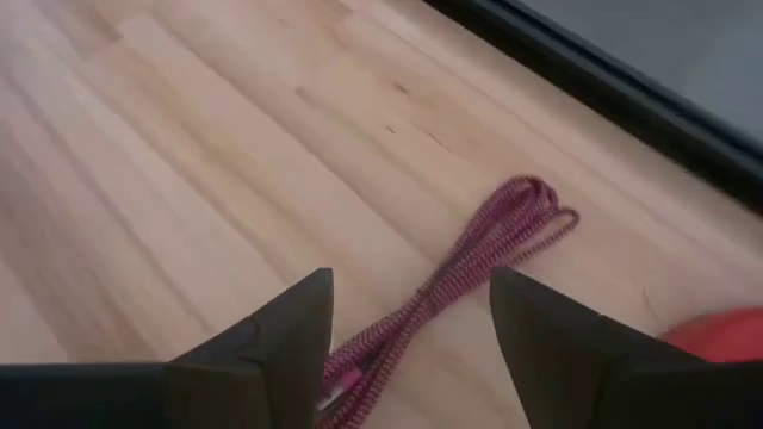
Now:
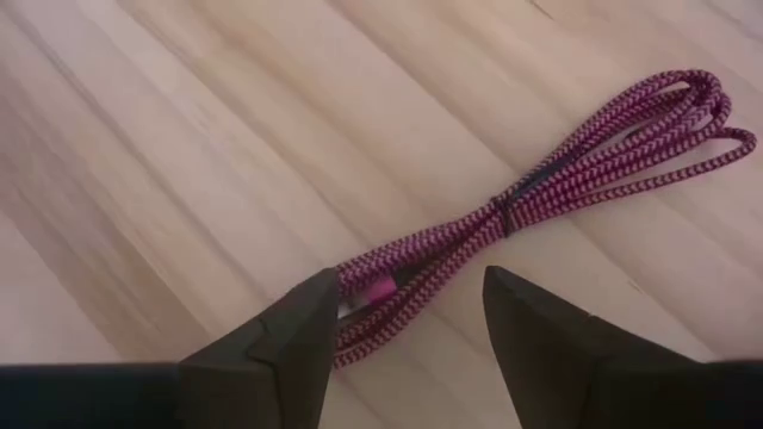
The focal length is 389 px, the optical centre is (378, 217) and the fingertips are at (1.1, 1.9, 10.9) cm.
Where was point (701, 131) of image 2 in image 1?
[546, 212]
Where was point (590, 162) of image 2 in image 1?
[483, 247]
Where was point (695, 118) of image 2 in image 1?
[540, 204]
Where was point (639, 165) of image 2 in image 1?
[512, 244]
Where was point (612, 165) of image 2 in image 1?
[497, 246]
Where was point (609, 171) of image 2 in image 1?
[495, 251]
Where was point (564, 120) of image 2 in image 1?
[457, 217]
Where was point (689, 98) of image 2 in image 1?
[532, 193]
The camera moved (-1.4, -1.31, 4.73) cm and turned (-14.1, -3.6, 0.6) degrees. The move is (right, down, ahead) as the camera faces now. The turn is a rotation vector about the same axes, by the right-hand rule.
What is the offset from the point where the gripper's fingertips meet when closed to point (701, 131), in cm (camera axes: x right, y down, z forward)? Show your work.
Match in image 1: (546, 212)
Lens distortion: small
Without the rotation = (546, 212) rotated by (14.1, 3.6, -0.6) degrees = (582, 110)
Shift in x = 582 − 701 = -119 px
Pixels from centre = 582 − 378 = 204 px
Depth = (focal length × move right − pixels from centre × move ahead) / shift = (389 × (-1.4) − 204 × 4.73) / (-119) = (-544.6 − 964.92) / (-119) = -1509.52 / (-119) = 12.7 cm
Right of the camera ≈ 10.7 cm
Down from the camera ≈ -2.8 cm
From the fingertips = (right, down, depth) − fingertips = (10.7, -2.8, 12.7) − (1.1, 1.9, 10.9) = (9.6, -4.7, 1.8) cm
Would the fingertips close on that exact spot? no
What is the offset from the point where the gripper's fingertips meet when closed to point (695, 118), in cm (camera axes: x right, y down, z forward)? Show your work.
Match in image 1: (540, 204)
Lens distortion: small
Without the rotation = (540, 204) rotated by (14.1, 3.6, -0.6) degrees = (576, 101)
Shift in x = 576 − 695 = -119 px
Pixels from centre = 576 − 378 = 198 px
Depth = (focal length × move right − pixels from centre × move ahead) / shift = (389 × (-1.4) − 198 × 4.73) / (-119) = (-544.6 − 936.54) / (-119) = -1481.14 / (-119) = 12.4 cm
Right of the camera ≈ 10.3 cm
Down from the camera ≈ -3.2 cm
From the fingertips = (right, down, depth) − fingertips = (10.3, -3.2, 12.4) − (1.1, 1.9, 10.9) = (9.2, -5.1, 1.5) cm
Would the fingertips close on that exact spot? no
